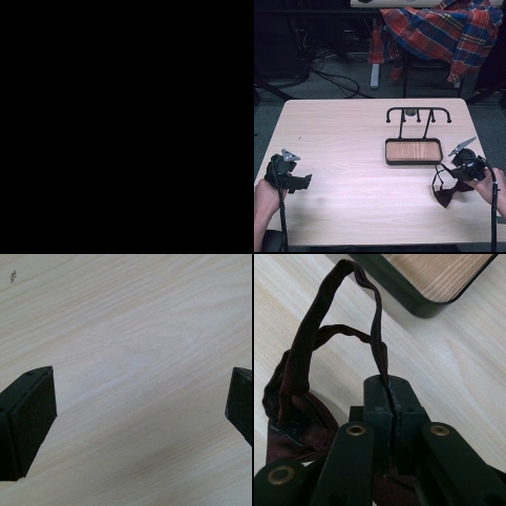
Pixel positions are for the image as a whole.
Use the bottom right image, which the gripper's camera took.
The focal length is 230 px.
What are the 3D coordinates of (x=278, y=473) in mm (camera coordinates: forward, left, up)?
(56, 26, -24)

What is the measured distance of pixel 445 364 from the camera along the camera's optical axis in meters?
0.188

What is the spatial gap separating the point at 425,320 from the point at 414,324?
10 millimetres

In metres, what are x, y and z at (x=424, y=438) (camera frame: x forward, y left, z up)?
(0.070, -0.013, -0.018)

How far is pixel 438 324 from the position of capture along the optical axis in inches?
7.50

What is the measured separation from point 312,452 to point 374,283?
0.461ft

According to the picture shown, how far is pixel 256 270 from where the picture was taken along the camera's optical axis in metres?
0.172

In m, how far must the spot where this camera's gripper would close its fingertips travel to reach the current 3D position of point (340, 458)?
0.057

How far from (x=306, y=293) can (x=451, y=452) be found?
16.4cm

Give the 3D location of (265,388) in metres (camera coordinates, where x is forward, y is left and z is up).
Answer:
(0.164, 0.085, -0.007)

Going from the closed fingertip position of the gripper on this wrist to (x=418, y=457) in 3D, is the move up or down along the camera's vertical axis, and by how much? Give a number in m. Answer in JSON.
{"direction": "down", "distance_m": 0.019}

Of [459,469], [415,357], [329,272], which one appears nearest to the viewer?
[459,469]

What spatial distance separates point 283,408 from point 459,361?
14.1cm

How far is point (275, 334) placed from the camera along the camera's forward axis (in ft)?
0.559

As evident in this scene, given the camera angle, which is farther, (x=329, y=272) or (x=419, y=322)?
(x=419, y=322)

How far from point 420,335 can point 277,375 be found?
116 mm

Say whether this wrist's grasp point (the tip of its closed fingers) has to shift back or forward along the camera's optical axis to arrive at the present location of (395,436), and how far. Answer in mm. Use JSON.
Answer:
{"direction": "back", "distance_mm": 32}

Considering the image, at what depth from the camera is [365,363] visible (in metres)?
0.179

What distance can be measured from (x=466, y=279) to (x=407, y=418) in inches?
6.25

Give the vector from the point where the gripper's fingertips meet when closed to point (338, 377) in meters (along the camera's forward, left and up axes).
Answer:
(0.062, 0.033, 0.008)

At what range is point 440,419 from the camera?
18.4 cm

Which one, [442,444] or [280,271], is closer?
[442,444]

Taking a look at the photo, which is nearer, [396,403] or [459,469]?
[459,469]

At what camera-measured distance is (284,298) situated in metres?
0.174

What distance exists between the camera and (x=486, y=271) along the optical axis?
0.201m

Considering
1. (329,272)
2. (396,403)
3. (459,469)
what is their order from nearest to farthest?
(459,469), (396,403), (329,272)

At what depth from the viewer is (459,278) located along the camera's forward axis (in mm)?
190
